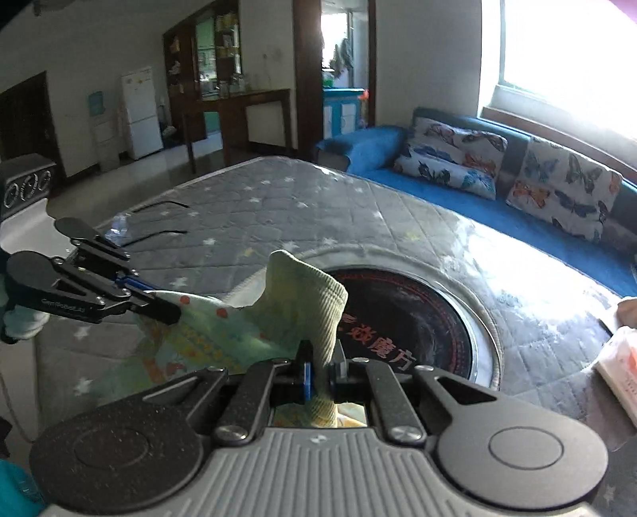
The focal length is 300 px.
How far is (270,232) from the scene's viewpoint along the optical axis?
472 mm

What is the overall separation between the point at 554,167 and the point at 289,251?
1.635 metres

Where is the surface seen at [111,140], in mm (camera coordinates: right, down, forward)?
(-3275, -2130, 3482)

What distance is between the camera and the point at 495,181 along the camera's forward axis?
146.8 centimetres

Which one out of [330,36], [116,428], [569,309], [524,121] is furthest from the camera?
[330,36]

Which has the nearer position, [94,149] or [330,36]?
[330,36]

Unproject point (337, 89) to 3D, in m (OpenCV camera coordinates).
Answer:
(0.225, -2.223, 3.043)

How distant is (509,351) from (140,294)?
369 mm

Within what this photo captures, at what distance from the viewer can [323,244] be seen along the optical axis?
442 mm

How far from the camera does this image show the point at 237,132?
3.074 m

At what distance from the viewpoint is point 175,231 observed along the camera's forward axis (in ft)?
1.598

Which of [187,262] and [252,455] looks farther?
[187,262]

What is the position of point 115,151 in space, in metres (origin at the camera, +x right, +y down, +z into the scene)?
(-3.245, -1.973, 3.615)

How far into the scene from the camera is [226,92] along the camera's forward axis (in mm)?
2633

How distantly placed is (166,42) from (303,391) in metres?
5.684

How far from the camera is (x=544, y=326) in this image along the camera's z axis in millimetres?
295

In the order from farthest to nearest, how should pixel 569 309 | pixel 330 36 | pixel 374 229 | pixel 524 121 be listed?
pixel 330 36 → pixel 524 121 → pixel 374 229 → pixel 569 309

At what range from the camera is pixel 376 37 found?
166.3cm

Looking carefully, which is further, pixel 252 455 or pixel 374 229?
pixel 374 229

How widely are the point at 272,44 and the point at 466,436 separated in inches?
131.29

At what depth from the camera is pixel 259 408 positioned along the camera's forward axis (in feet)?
0.210

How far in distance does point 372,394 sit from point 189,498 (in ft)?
0.178

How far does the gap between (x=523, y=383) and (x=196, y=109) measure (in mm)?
3292
